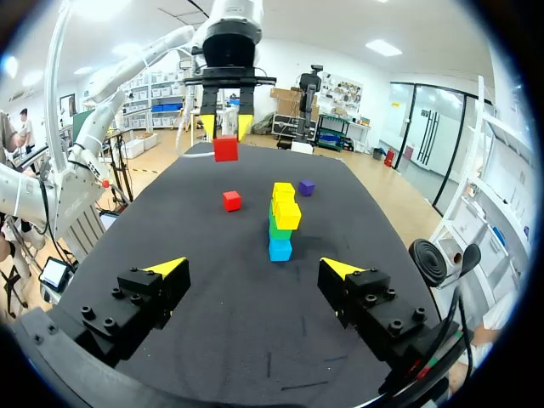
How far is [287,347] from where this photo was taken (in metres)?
0.16

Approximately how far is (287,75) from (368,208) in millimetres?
4338

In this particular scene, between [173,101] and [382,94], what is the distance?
5619 mm

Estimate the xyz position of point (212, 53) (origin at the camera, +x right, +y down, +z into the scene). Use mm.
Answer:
(-62, -187, 171)

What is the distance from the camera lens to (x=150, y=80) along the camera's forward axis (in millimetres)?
3321

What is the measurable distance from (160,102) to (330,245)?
5.19 metres

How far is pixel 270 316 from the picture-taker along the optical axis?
20.0 centimetres

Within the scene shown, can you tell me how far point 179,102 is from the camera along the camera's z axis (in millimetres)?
3800

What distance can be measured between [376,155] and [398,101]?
173.5 cm

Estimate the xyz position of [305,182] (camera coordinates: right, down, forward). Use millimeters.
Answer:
(121, -42, 473)

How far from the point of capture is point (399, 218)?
5.731 feet

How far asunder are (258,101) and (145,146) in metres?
2.74

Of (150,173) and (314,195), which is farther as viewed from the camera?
(150,173)

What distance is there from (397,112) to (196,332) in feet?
17.82

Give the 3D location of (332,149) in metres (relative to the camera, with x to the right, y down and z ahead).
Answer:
(1.668, -1.129, 3.818)

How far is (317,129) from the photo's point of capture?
12.463 ft

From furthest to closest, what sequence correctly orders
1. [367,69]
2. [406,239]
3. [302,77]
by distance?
[367,69], [302,77], [406,239]

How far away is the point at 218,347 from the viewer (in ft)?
0.51

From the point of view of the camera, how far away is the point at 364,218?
0.41 m

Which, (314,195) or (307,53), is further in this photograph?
(307,53)

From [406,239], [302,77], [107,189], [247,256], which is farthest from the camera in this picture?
[302,77]

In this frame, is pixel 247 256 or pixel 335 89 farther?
pixel 335 89

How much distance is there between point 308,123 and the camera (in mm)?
2470
